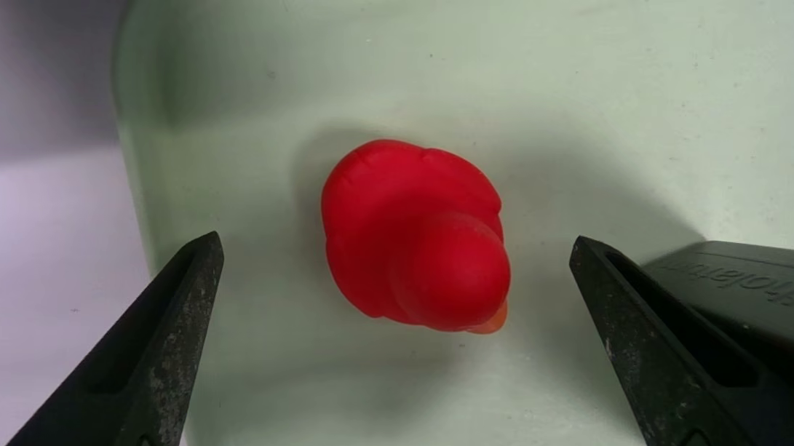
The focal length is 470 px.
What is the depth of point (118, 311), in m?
0.142
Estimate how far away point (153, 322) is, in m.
0.089
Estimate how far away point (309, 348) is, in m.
0.141
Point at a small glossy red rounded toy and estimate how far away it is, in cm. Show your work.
Position in the image: (410, 198)
Edge pixels: (325, 229), (502, 240)
Span in pixels = √((502 - 325)² + (240 - 229)²) = 177 px
Real span ≈ 4.3 cm
Depth = focal length · real span / span in pixels = 470 · 4.3 / 177 = 11.4 cm
